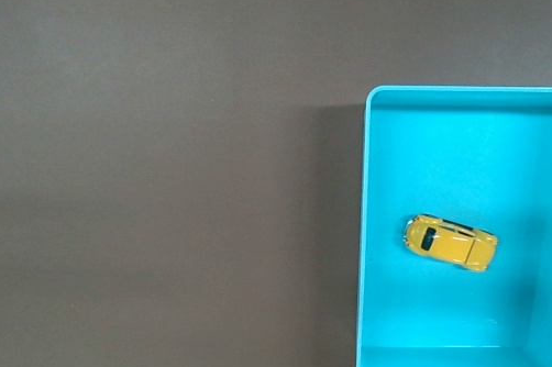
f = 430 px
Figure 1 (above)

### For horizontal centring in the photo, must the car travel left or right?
Left.

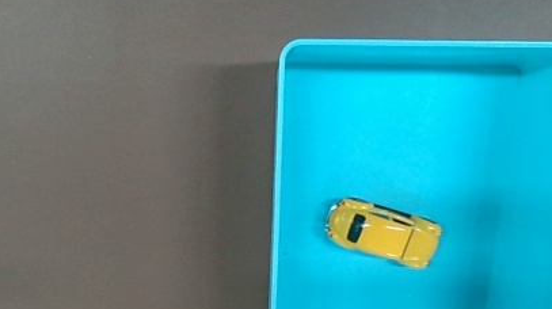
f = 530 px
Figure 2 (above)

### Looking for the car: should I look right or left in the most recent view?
Right.

